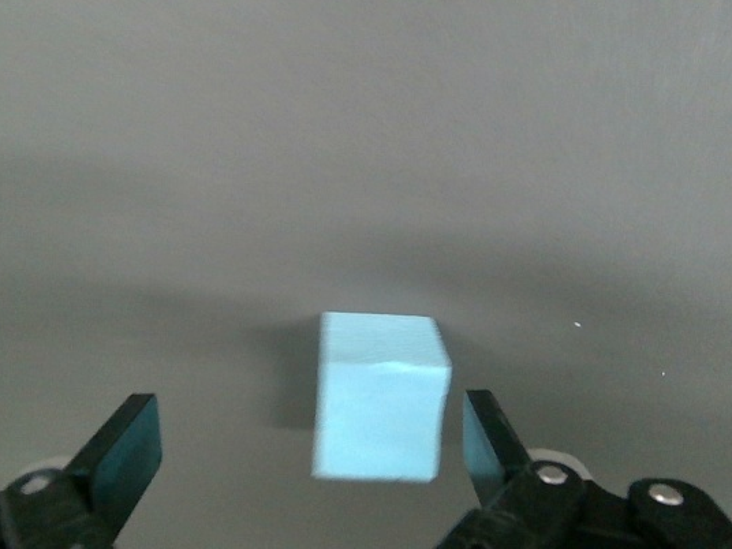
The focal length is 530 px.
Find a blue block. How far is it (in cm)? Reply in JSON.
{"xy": [377, 392], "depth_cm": 23.0}
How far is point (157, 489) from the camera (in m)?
0.320
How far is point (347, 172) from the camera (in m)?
0.273
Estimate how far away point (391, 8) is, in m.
0.253
